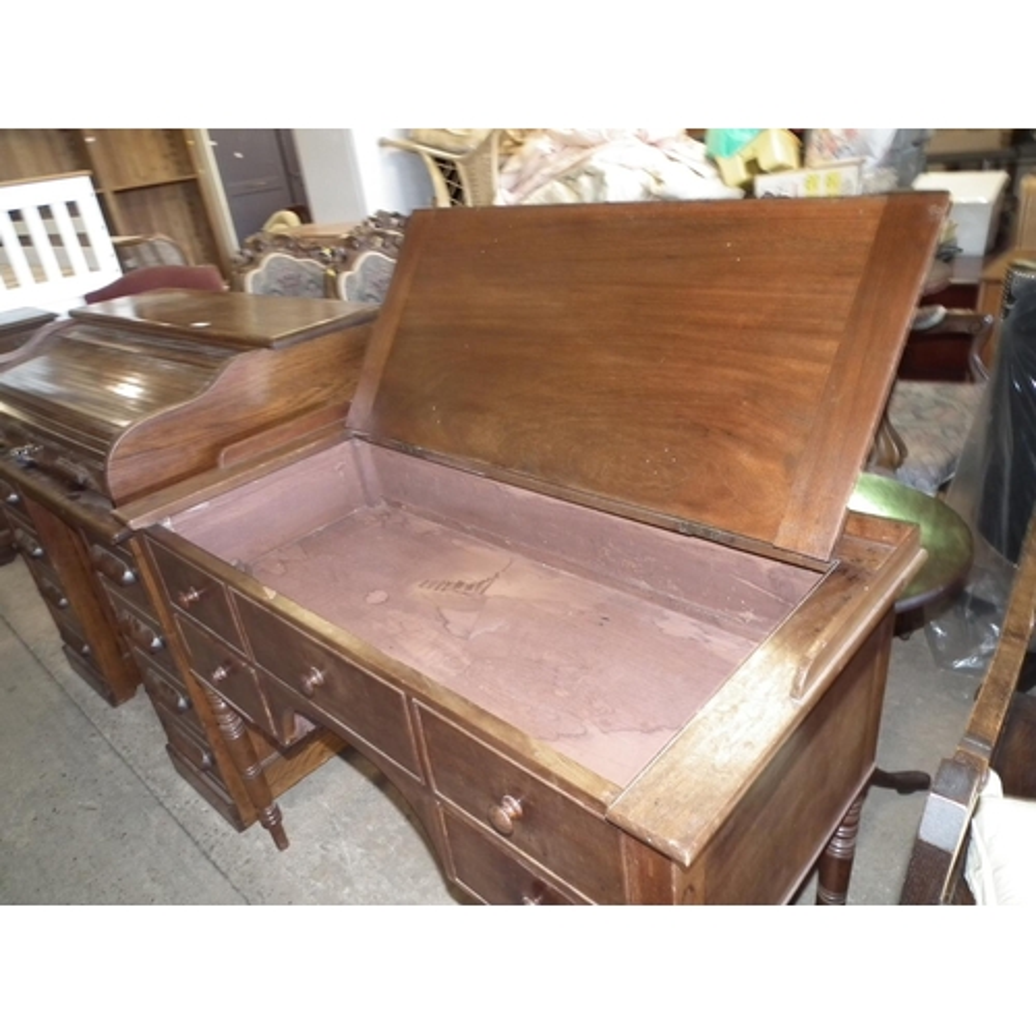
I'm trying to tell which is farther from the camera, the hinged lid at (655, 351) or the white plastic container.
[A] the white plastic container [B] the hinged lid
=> A
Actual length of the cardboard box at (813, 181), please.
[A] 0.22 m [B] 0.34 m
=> B
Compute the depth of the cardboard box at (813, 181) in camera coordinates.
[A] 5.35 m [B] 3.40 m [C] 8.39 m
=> B
